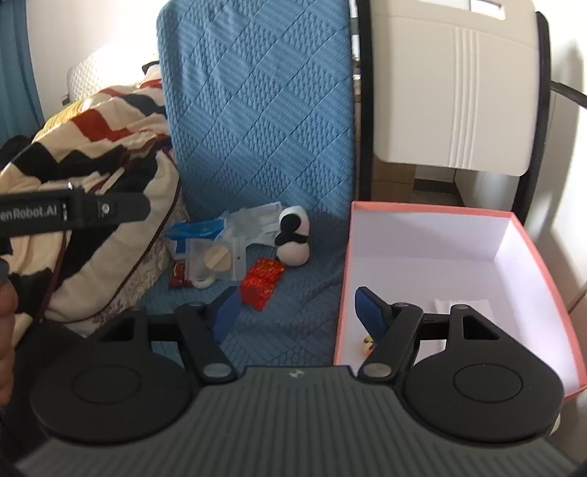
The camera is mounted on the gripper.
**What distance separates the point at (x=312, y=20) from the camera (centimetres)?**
32.4

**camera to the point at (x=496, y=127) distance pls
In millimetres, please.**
342

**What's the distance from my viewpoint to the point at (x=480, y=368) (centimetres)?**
4.8

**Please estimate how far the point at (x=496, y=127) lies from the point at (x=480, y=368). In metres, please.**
0.455

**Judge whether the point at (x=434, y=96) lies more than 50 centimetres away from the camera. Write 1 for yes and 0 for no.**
0

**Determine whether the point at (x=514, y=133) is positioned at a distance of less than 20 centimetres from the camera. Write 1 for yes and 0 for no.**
0

